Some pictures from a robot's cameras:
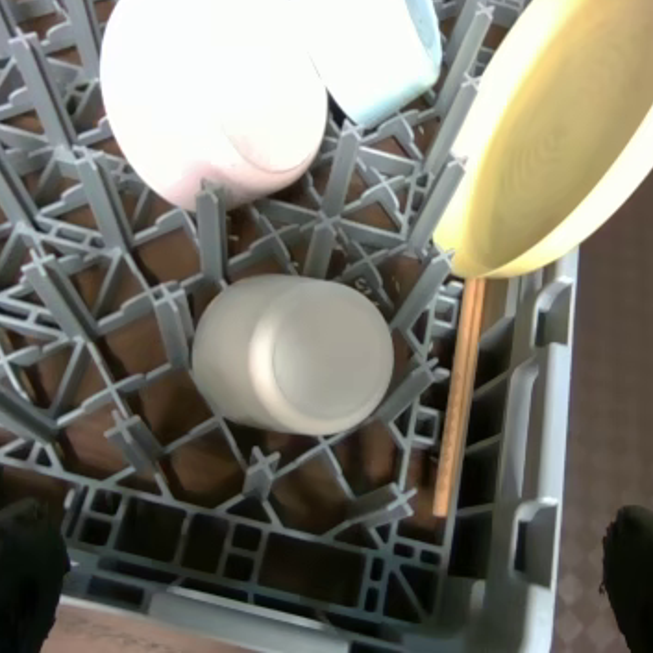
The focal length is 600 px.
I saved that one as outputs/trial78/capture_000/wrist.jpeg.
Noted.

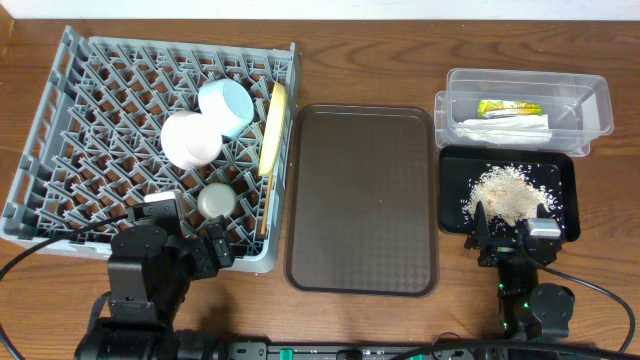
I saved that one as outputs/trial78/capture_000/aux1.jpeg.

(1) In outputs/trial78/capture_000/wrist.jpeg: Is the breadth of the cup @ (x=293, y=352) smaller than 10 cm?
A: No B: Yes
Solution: B
